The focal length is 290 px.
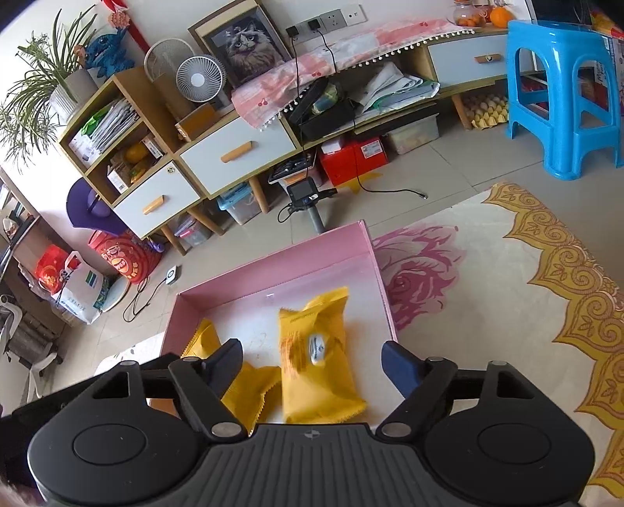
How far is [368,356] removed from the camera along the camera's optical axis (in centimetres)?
23.9

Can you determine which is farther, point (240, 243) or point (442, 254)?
point (240, 243)

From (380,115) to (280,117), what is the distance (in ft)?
1.070

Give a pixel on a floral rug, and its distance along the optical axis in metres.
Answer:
(507, 292), 0.211 metres

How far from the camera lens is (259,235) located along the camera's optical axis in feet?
3.465

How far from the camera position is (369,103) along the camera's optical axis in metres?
0.826

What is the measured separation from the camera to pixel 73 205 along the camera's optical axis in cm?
92.5

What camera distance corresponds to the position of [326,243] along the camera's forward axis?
302 mm

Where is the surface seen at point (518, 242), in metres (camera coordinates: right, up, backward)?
(0.203, 0.033, -0.234)

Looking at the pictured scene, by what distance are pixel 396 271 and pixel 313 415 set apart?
16.0cm

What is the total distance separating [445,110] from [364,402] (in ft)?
3.717

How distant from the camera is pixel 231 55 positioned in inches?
33.01

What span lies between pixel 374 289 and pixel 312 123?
76.5 centimetres

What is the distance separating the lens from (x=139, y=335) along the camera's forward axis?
3.398ft

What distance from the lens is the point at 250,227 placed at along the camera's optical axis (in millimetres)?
1122

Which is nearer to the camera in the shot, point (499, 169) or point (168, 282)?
point (499, 169)

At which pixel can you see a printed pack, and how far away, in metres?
(316, 354), 0.217 metres

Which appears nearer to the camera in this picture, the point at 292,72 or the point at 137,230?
the point at 292,72

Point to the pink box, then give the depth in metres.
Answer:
[273, 268], 0.324 metres

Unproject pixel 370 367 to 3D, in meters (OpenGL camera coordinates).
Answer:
(0.047, -0.077, -0.230)
